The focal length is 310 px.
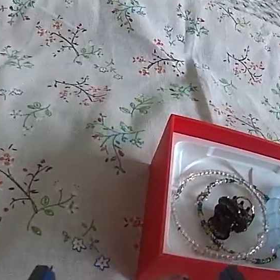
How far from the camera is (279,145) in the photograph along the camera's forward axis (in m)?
0.201

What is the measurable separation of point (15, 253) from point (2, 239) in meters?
0.013

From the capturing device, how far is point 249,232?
6.89 inches

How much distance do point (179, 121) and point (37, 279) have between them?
0.429 feet

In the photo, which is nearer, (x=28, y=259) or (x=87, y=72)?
(x=28, y=259)

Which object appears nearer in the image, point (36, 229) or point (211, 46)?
point (36, 229)

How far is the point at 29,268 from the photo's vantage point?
0.526ft

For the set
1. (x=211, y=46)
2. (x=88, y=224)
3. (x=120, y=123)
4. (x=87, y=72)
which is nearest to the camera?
(x=88, y=224)

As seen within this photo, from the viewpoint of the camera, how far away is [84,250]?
0.585 feet

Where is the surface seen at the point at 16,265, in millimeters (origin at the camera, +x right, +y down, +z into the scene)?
(-72, 70, 159)

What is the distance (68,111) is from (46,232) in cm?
11.1

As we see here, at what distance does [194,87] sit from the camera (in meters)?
0.324

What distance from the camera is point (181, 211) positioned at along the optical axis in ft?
0.575

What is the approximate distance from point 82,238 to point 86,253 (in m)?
0.010

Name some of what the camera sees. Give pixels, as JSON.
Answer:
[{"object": "clear bead bracelet", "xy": [217, 212]}, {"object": "red box", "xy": [153, 230]}]

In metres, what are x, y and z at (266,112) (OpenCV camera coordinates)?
(0.141, -0.034, 0.330)

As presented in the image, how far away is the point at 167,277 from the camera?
160 millimetres

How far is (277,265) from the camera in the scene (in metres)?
0.163
